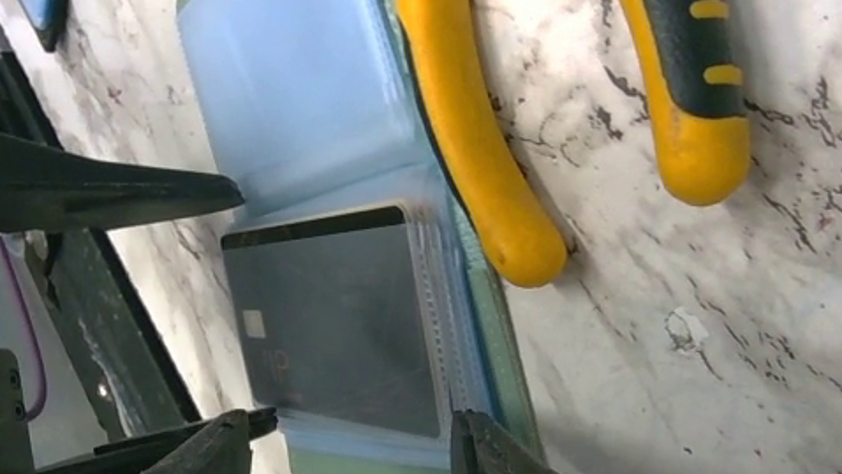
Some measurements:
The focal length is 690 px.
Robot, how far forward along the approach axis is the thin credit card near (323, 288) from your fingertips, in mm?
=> 43
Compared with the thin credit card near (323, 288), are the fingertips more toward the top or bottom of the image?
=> bottom
